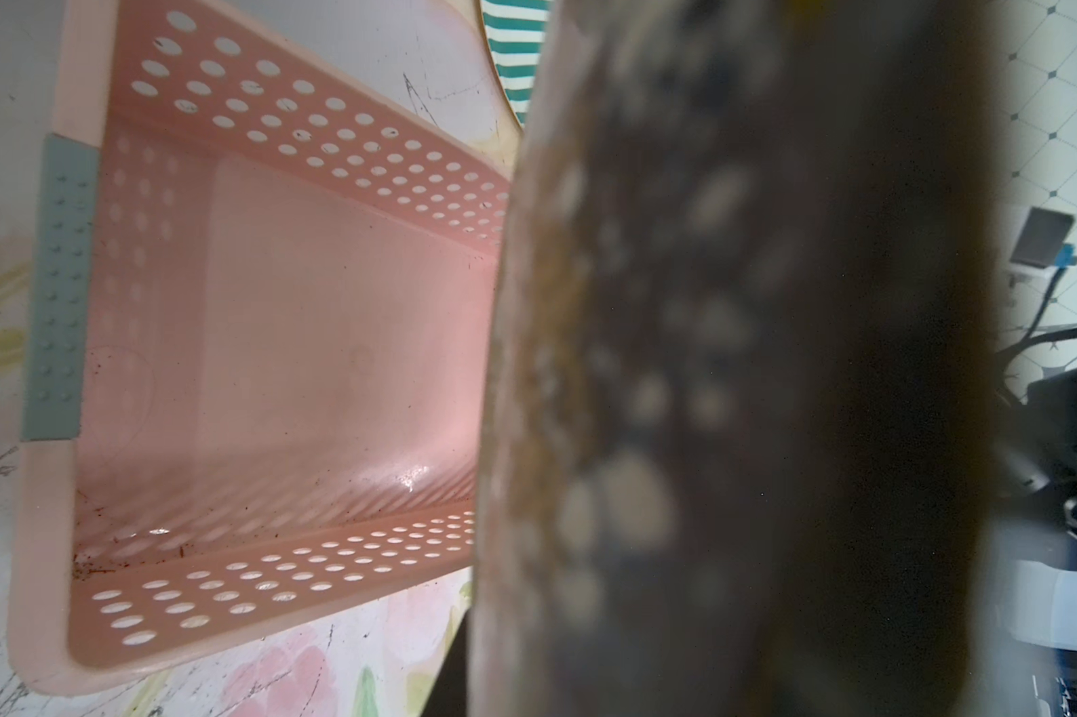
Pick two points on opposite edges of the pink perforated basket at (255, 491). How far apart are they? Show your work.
Real size: about 20.9 cm
Opposite edges: (234, 644), (291, 44)
Size in pixels = sqrt((291 - 234)^2 + (644 - 44)^2) = 603 px
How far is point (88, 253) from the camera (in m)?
0.130
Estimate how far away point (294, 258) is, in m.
0.257
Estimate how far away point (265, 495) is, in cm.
23.6
